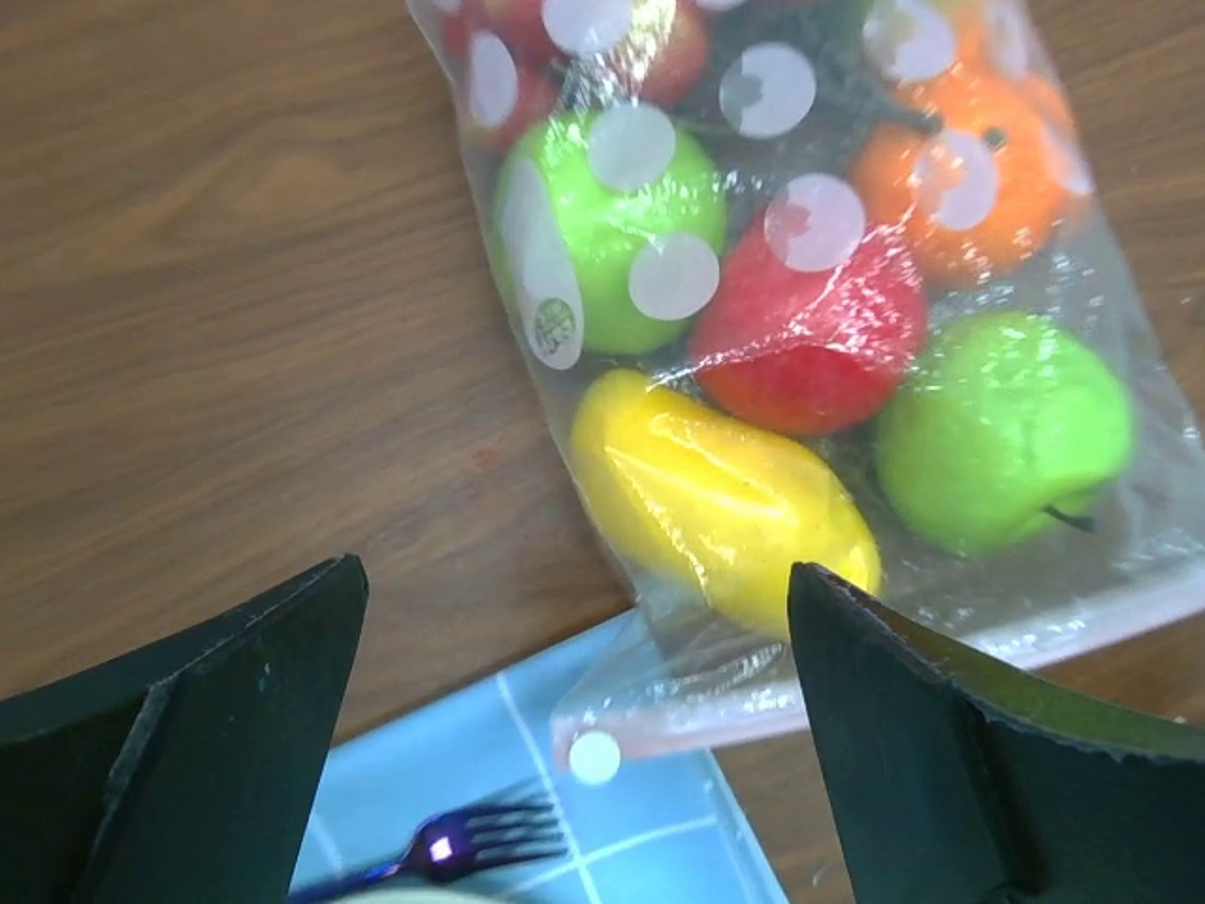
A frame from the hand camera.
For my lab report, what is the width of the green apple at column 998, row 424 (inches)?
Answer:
2.9 in
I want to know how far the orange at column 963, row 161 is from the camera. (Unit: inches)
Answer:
7.6 in
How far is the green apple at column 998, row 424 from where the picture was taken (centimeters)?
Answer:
21.4 cm
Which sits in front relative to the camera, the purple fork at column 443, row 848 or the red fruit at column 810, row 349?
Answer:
the red fruit
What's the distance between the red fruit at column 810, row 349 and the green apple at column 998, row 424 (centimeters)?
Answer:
6.3 cm
